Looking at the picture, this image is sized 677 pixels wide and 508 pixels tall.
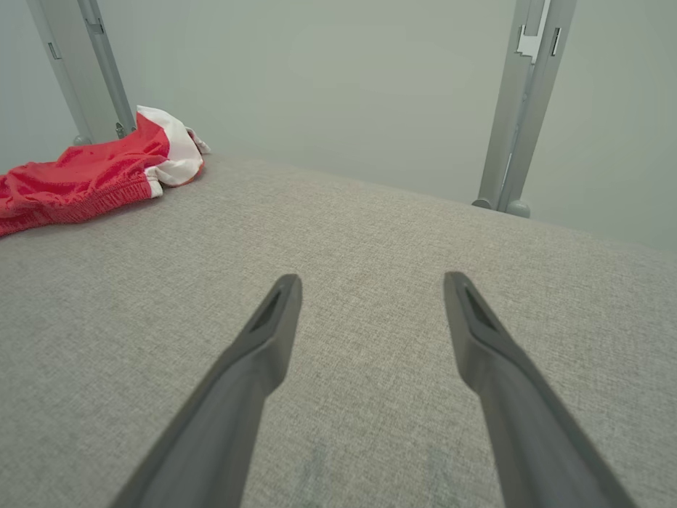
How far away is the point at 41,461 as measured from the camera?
154 mm

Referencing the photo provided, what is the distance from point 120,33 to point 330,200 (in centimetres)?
90.7

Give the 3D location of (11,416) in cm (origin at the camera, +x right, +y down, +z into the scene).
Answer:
(-15.7, 7.8, 17.2)

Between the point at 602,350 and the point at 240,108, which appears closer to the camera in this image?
the point at 602,350

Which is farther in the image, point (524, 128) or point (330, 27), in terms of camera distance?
point (330, 27)

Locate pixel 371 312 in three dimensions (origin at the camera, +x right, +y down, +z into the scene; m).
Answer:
(0.019, 0.035, 0.209)

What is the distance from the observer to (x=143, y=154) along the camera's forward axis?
1.210ft

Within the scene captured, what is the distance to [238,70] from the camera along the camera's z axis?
76.3cm

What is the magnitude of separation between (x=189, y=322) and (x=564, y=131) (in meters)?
0.576

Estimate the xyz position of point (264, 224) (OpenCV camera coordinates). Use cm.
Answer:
(-6.1, -2.4, 29.8)

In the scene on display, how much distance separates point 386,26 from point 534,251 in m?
0.479

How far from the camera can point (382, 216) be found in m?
0.314

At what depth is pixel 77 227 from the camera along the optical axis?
30.8 cm

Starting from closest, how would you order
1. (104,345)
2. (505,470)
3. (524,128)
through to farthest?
(505,470) → (104,345) → (524,128)

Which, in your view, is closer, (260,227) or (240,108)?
(260,227)

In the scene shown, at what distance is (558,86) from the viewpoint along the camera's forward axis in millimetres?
496

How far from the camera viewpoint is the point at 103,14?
88.5 cm

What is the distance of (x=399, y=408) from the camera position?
16.1cm

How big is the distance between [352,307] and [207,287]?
9.6 centimetres

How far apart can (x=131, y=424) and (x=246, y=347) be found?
12.5 cm

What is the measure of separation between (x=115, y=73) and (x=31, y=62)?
0.608ft

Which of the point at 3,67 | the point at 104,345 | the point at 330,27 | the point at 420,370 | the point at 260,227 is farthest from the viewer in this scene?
the point at 3,67

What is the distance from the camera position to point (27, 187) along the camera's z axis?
0.303 meters
